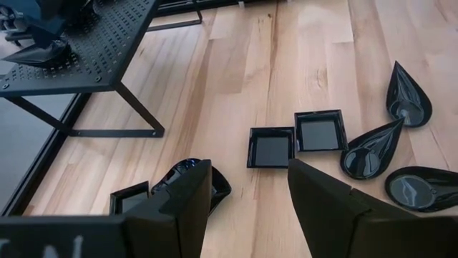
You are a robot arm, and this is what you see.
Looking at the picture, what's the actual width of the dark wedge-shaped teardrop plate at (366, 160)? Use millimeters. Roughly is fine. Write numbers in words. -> forty-eight millimetres
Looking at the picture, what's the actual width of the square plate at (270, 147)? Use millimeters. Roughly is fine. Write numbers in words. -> sixty millimetres
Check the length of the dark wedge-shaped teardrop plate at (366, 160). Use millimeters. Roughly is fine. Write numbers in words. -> seventy-one millimetres
